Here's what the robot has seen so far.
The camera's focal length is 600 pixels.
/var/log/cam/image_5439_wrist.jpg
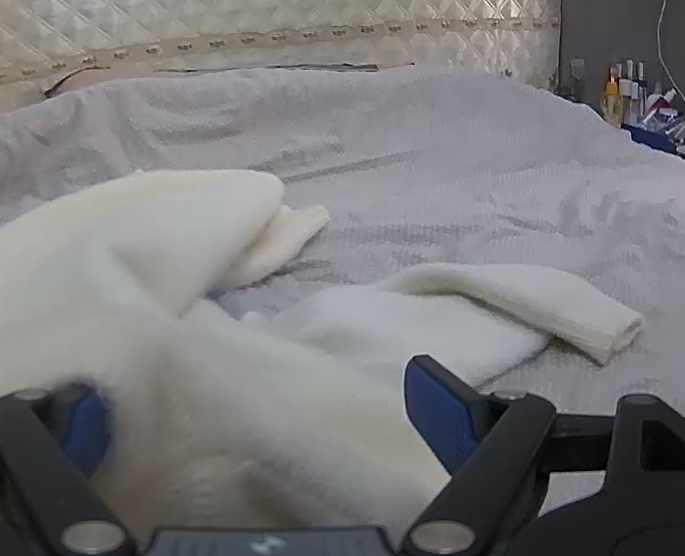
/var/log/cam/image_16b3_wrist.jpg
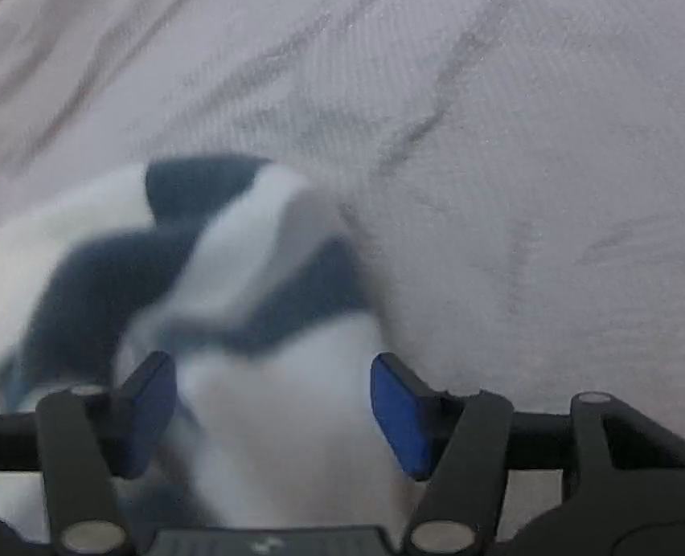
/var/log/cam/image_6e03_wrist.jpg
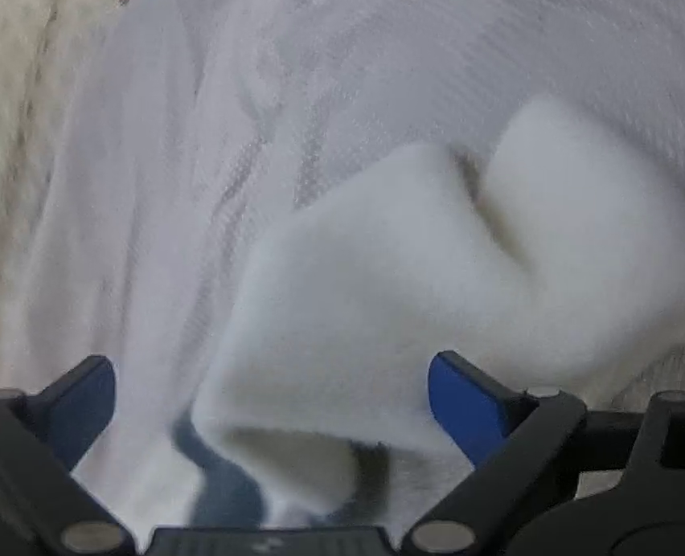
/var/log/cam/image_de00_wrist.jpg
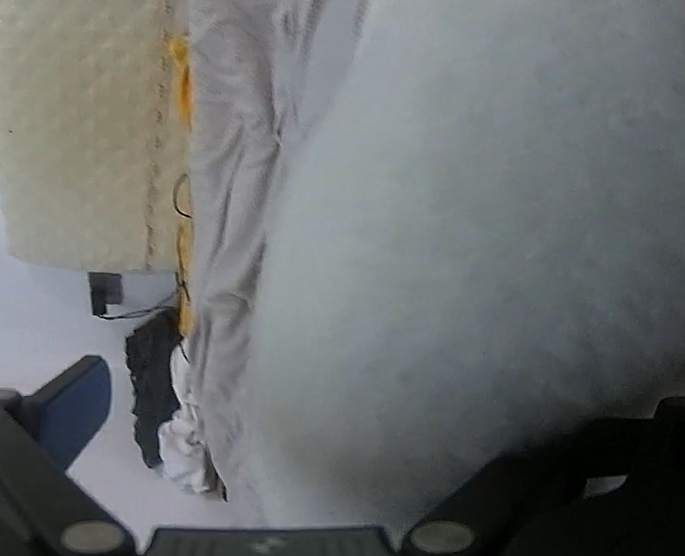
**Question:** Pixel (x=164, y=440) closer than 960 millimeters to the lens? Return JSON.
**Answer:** {"answer": false}

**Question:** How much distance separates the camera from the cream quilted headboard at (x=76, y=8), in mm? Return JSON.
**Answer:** {"answer_mm": 898}

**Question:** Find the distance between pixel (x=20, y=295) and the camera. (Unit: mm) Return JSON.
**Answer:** {"answer_mm": 1437}

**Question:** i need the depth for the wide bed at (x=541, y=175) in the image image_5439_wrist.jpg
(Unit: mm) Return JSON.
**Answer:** {"answer_mm": 705}

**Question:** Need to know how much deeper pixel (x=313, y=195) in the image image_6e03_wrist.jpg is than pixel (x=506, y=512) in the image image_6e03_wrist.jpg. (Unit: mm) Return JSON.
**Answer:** {"answer_mm": 277}

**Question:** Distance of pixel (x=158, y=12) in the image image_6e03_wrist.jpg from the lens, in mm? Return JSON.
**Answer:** {"answer_mm": 615}

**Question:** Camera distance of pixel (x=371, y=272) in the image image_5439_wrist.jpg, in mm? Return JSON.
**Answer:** {"answer_mm": 498}

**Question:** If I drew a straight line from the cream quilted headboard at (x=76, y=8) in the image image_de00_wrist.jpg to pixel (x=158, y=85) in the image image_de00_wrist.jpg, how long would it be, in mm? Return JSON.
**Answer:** {"answer_mm": 214}

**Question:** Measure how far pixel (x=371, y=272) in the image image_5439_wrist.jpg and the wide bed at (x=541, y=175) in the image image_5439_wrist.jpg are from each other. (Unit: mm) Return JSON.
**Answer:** {"answer_mm": 327}

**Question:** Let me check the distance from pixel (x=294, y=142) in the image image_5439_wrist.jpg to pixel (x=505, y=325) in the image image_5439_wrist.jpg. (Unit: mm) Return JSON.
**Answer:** {"answer_mm": 422}

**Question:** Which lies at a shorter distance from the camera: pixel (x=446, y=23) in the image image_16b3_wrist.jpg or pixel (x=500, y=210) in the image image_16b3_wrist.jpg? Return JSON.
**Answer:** {"answer": "pixel (x=500, y=210) in the image image_16b3_wrist.jpg"}

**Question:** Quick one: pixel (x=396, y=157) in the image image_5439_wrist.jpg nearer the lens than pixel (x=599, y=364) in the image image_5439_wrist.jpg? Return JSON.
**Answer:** {"answer": false}

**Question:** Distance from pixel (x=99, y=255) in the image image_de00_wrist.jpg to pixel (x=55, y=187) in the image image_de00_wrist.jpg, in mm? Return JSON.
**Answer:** {"answer_mm": 203}

